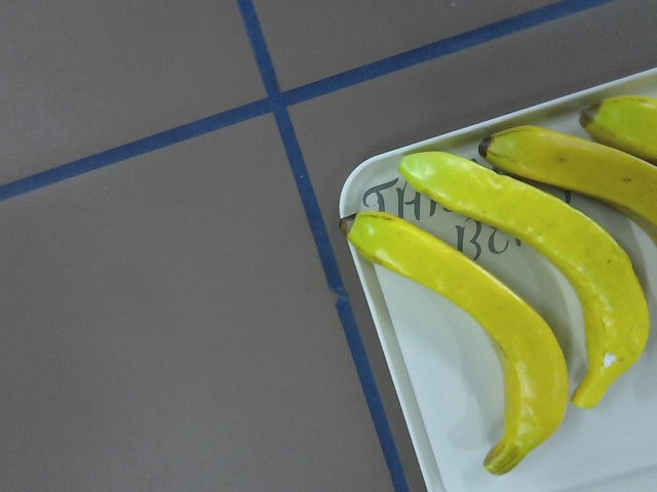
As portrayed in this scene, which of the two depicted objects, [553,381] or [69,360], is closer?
[553,381]

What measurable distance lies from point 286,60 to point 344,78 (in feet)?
0.13

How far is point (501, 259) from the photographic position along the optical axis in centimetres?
31.9

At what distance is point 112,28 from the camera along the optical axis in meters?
0.32

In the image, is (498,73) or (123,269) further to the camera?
(123,269)

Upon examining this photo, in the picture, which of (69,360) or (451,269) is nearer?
(451,269)

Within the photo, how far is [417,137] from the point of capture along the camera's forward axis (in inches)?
12.44

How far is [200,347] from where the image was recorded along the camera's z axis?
1.087ft

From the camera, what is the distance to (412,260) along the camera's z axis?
0.934ft

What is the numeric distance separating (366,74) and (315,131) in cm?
5.0

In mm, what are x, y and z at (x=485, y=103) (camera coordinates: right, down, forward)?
(102, -95, 312)

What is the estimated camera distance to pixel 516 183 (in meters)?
0.28

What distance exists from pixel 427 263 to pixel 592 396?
13.8 centimetres

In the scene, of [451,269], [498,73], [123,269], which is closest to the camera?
[451,269]

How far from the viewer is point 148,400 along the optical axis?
0.34 metres

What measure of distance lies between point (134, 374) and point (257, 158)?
0.17m

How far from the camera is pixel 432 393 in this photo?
32.4 cm

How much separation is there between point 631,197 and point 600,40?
0.11m

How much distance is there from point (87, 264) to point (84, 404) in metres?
0.10

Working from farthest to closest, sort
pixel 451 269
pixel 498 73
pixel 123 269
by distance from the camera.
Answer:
pixel 123 269 → pixel 498 73 → pixel 451 269

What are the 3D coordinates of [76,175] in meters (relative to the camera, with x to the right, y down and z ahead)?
(-0.174, -0.050, 0.328)

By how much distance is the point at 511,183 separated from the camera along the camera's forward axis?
0.28 metres

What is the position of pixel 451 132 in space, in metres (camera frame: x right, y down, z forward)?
(0.078, -0.074, 0.305)
